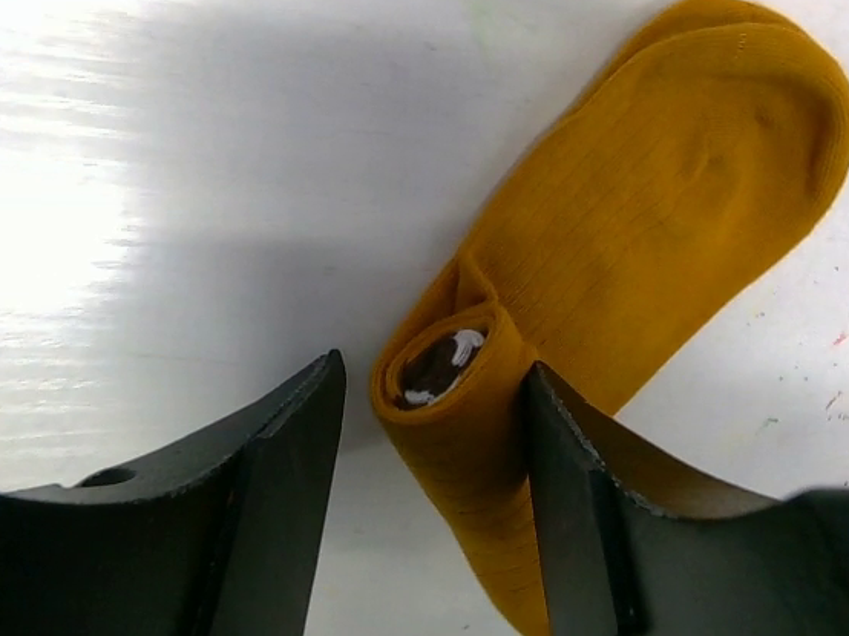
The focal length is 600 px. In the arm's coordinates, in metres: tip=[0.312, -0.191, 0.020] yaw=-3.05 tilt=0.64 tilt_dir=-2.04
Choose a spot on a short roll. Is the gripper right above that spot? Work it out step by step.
Short roll: pixel (446, 390)
Spot straight below the gripper: (432, 370)
Offset right in the image: about -0.002 m
Offset up in the image: about 0.002 m
Image right, in the arm's axes = (cos(yaw), sin(yaw)) = (cos(-3.05), sin(-3.05)) = (-0.996, -0.091)
Image up, in the arm's axes = (-sin(yaw), cos(yaw)) = (0.091, -0.996)
Move = offset right * image right + offset up * image up = -0.002 * (-0.996, -0.091) + 0.002 * (0.091, -0.996) = (0.002, -0.002) m
Target = tip + move = (0.312, -0.191) + (0.002, -0.002) = (0.314, -0.193) m
Distance to move = sqrt(0.002^2 + (-0.002)^2) = 0.003 m
Lined up (within 0.02 m)? 0.003 < 0.02, so yes
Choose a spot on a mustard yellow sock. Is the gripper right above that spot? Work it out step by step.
Mustard yellow sock: pixel (688, 189)
Spot straight below the gripper: (432, 370)
Offset right in the image: about 0.076 m
Offset up in the image: about 0.040 m
Image right, in the arm's axes = (cos(yaw), sin(yaw)) = (cos(-3.05), sin(-3.05)) = (-0.996, -0.091)
Image up, in the arm's axes = (-sin(yaw), cos(yaw)) = (0.091, -0.996)
Move = offset right * image right + offset up * image up = 0.076 * (-0.996, -0.091) + 0.040 * (0.091, -0.996) = (-0.072, -0.047) m
Target = tip + move = (0.312, -0.191) + (-0.072, -0.047) = (0.240, -0.238) m
Distance to move = sqrt((-0.072)^2 + (-0.047)^2) = 0.086 m
Lined up (within 0.02 m)? 0.086 >= 0.02, so no
